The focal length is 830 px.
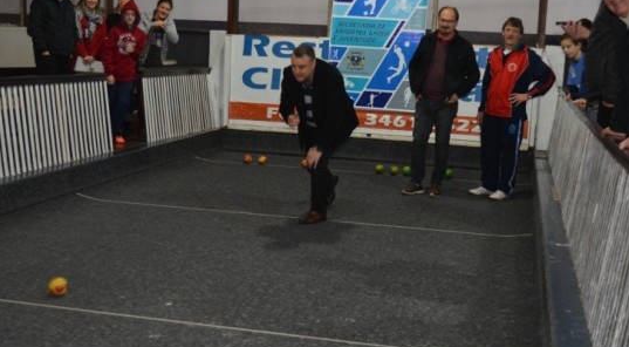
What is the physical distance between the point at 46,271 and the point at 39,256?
404mm

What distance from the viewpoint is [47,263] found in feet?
17.8

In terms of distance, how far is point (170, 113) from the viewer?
1056 centimetres

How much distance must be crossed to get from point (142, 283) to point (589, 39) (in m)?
3.33

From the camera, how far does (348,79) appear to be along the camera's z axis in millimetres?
11209

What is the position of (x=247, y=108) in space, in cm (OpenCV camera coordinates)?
(-95, -93, 1185)

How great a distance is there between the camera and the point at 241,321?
14.5 feet

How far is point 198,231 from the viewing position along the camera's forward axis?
658cm

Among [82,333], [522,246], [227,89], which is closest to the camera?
[82,333]

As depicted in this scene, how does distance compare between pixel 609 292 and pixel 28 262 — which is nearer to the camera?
pixel 609 292

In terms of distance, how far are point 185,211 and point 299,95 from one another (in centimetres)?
145

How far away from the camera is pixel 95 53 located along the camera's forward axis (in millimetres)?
9940

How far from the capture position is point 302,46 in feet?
22.1

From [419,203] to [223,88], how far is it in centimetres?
460

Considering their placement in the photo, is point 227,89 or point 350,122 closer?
point 350,122

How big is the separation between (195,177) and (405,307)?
16.0ft

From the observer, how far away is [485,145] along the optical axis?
872cm

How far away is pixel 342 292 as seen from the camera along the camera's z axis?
508cm

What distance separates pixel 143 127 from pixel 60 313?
18.9 feet

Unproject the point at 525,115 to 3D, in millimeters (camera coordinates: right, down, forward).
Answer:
(2163, -595, 8550)

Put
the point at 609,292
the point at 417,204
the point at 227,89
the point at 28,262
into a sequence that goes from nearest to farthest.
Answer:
the point at 609,292 < the point at 28,262 < the point at 417,204 < the point at 227,89

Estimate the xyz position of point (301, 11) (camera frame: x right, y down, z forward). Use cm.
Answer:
(-24, -304, 1564)

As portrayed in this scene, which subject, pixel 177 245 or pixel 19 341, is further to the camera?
pixel 177 245
